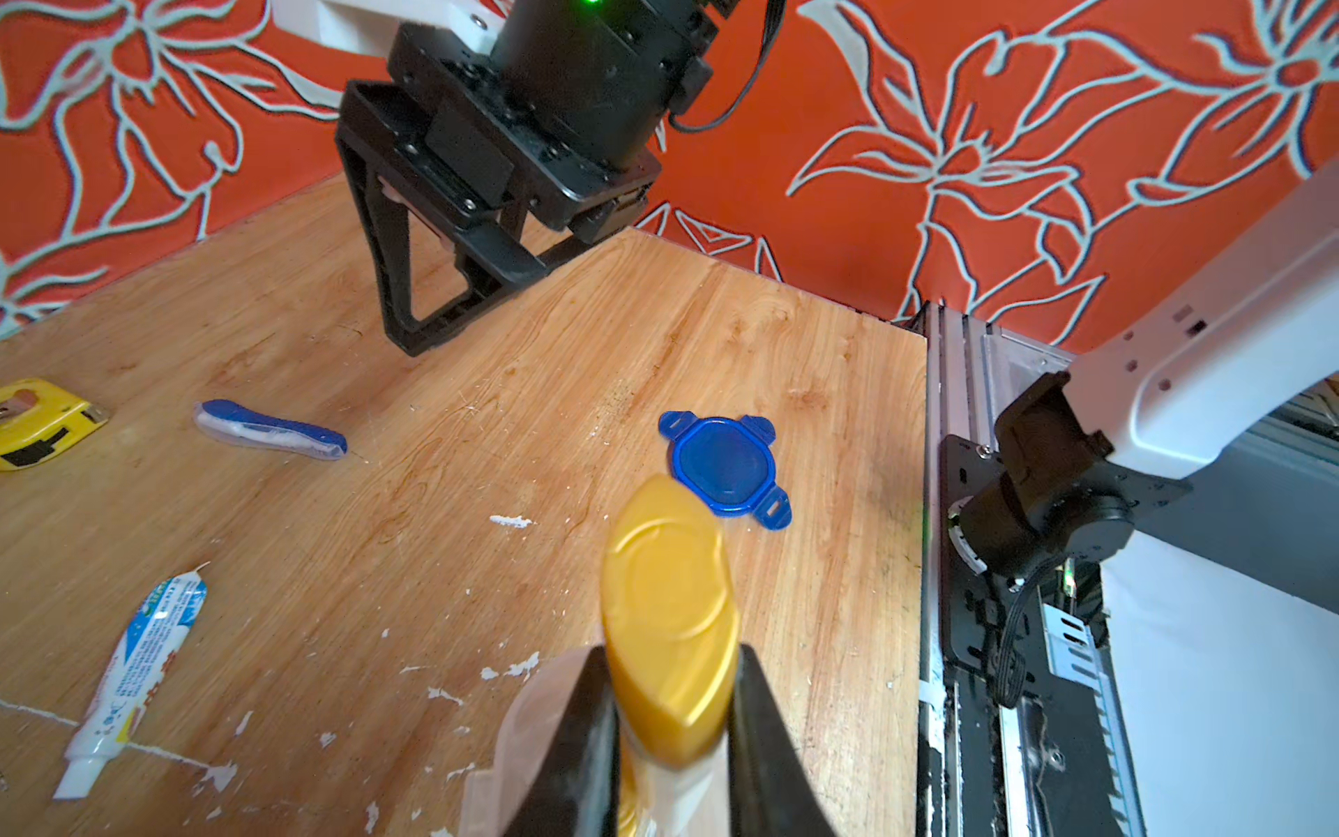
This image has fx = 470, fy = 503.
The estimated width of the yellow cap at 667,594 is 2.4 centimeters.
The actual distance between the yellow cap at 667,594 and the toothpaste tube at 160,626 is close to 33.2 centimeters.
